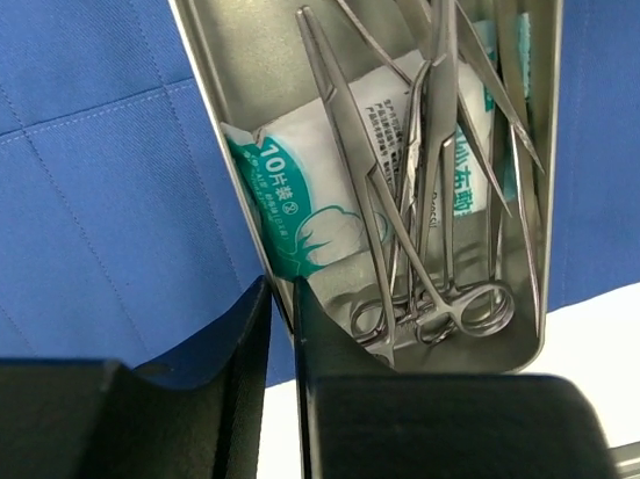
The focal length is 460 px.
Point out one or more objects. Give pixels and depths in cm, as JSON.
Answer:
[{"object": "steel tray", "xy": [199, 59], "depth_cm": 12.3}, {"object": "white-green packet", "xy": [303, 203], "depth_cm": 12.3}]

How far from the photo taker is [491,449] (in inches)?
1.22

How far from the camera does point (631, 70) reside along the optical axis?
15.3 cm

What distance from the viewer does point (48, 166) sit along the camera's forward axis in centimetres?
13.3

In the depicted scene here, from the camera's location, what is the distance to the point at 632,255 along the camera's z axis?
19.7 centimetres

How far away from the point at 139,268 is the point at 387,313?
3.42 inches

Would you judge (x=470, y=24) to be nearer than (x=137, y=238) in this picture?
Yes

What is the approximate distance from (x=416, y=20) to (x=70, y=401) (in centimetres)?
11.5

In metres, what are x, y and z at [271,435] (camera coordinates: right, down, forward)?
(-0.023, 0.093, 0.216)

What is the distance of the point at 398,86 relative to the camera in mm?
119

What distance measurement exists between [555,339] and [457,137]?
138 mm

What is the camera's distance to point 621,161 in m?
0.171

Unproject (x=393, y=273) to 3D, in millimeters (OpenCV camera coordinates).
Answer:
(23, 11, 148)

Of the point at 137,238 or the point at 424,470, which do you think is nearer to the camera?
the point at 424,470

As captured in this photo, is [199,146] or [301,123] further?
[199,146]

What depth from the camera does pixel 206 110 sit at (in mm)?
134

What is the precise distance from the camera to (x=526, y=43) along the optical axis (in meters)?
0.122

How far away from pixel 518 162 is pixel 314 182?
6.3 cm
